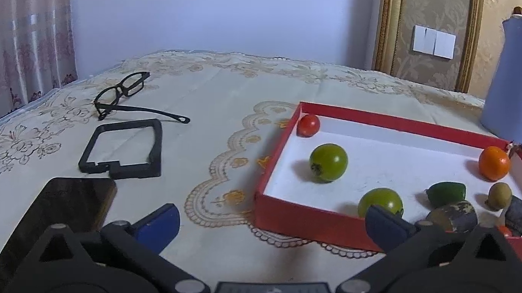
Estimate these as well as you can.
> For this image, determine the depth of the dark green fruit at (328, 160). Report lengths in centimeters. Round it.
I'd say 24 cm.
> Do you know how wide the dark green fruit at (328, 160) is? Report lengths in centimeters. Round it.
Best guess: 4 cm.
> Which one is less deep in the scene, the dark phone at (77, 202) or the red tomato at (307, 127)?
That's the dark phone.
